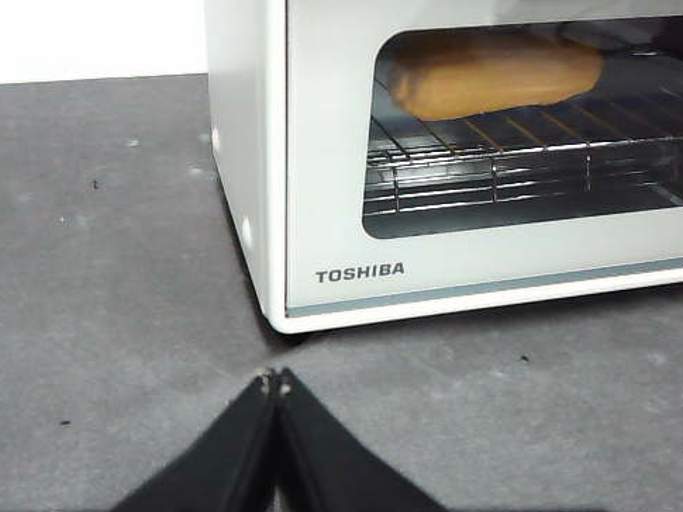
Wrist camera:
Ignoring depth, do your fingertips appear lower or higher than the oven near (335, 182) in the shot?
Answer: lower
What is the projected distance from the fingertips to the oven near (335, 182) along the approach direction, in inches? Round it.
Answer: 6
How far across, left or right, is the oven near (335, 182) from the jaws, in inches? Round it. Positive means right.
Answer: 1
